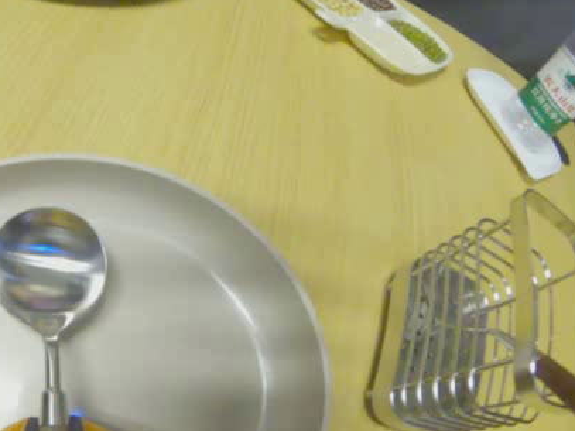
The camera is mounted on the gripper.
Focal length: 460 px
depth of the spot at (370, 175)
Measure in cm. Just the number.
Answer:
32
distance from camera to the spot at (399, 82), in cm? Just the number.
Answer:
40
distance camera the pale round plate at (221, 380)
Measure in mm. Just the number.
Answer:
192
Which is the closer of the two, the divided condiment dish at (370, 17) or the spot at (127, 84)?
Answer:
spot at (127, 84)
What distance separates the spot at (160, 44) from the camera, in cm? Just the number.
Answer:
30
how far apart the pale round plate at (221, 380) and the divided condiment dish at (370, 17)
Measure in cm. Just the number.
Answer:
41
